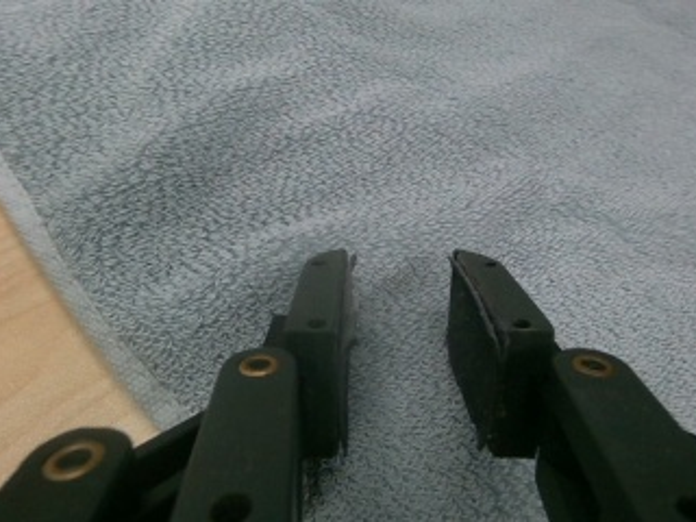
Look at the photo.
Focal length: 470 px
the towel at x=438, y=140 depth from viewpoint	16.2 cm
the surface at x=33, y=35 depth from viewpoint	13.6 cm
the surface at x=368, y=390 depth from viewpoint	9.7 cm
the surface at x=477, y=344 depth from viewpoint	8.5 cm
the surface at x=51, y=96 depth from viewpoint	12.3 cm
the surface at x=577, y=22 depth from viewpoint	22.4 cm
